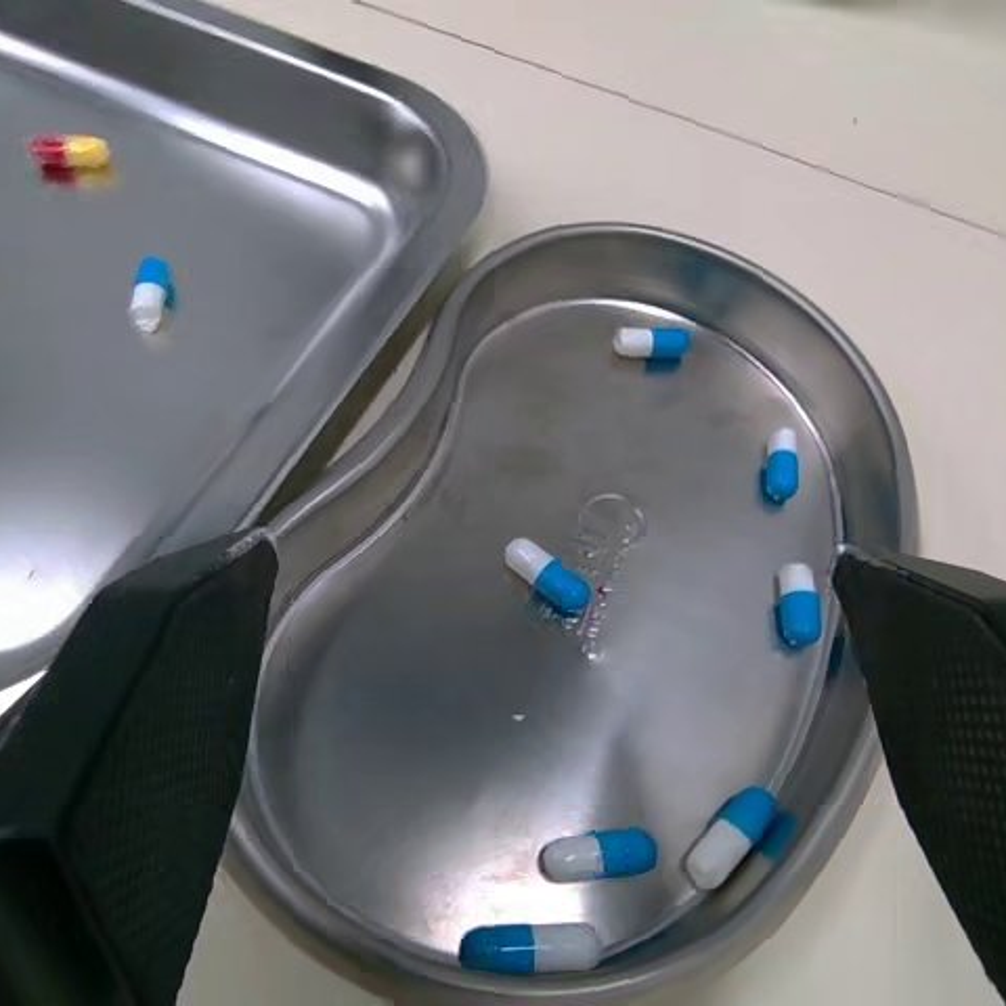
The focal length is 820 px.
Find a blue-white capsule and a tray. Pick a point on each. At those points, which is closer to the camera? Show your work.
Blue-white capsule: at (566, 944), depth ≈ 13.8 cm
Tray: at (307, 187), depth ≈ 24.7 cm
Depths: 13.8 < 24.7
Closer to the camera: blue-white capsule
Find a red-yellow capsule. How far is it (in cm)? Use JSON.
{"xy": [55, 151], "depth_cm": 23.2}
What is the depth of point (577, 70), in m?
0.30
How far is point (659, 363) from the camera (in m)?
0.22
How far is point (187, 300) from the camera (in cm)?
21.8
